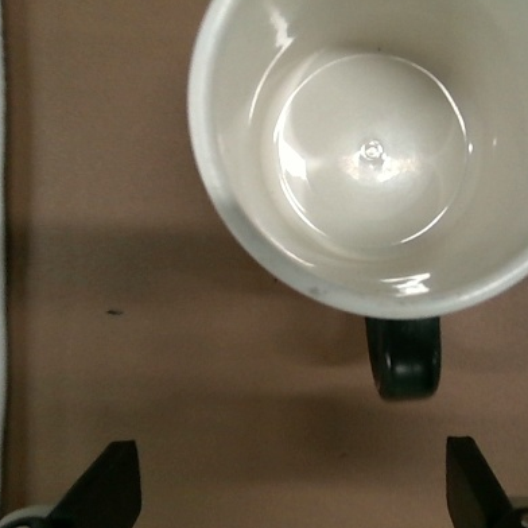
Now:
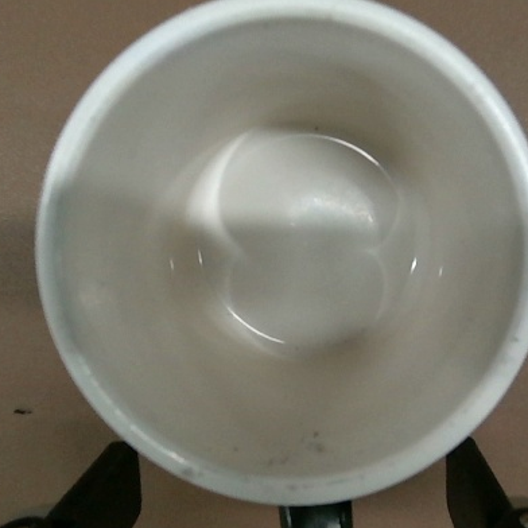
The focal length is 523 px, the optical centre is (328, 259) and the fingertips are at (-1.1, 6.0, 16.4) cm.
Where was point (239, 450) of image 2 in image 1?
[353, 278]
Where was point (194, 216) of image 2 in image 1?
[274, 125]
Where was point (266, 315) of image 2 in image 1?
[335, 217]
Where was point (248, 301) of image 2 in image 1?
[319, 205]
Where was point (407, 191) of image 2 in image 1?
[462, 104]
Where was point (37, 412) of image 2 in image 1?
[127, 313]
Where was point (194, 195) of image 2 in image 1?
[272, 106]
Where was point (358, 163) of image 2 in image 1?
[417, 79]
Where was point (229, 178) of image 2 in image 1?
[301, 93]
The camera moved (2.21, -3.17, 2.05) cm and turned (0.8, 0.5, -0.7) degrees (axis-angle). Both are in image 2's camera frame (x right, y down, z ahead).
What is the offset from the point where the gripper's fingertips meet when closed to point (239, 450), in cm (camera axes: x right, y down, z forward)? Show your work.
In image 1: (353, 278)
Lens distortion: small
Without the rotation = (353, 278) rotated by (-0.8, -0.5, 0.7) degrees = (348, 286)
Shift in y = 286 - 450 = -164 px
Pixels from centre = 286 - 259 = 27 px
Depth = (focal length * move down - pixels from centre * move ahead) / shift = (523 * (-3.17) - 27 * 2.05) / (-164) = (-1657.91 - 55.35) / (-164) = -1713.26 / (-164) = 10.4 cm
Right of the camera = (x - centre x) * depth / focal length = (239 - 328) * 10.4 / 523 = -1.8 cm
Down from the camera = (y - centre y) * depth / focal length = (450 - 259) * 10.4 / 523 = 3.8 cm
Offset = (right, down, depth) - fingertips = (-1.8, 3.8, 10.4) - (-1.1, 6.0, 16.4) = (-0.7, -2.2, -6.0) cm
Between the fingers? no
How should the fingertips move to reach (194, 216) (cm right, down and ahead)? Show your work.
In image 1: (274, 125)
Lens distortion: small
Without the rotation = (274, 125) rotated by (-0.8, -0.5, 0.7) degrees = (271, 132)
Shift in y = 132 - 216 = -84 px
Pixels from centre = 132 - 259 = -127 px
Depth = (focal length * move down - pixels from centre * move ahead) / shift = (523 * (-3.17) - (-127) * 2.05) / (-84) = (-1657.91 - (-260.35)) / (-84) = -1397.56 / (-84) = 16.6 cm
Right of the camera = (x - centre x) * depth / focal length = (194 - 328) * 16.6 / 523 = -4.3 cm
Down from the camera = (y - centre y) * depth / focal length = (216 - 259) * 16.6 / 523 = -1.4 cm
Offset = (right, down, depth) - fingertips = (-4.3, -1.4, 16.6) - (-1.1, 6.0, 16.4) = (-3.2, -7.4, 0.2) cm
Between the fingers? no
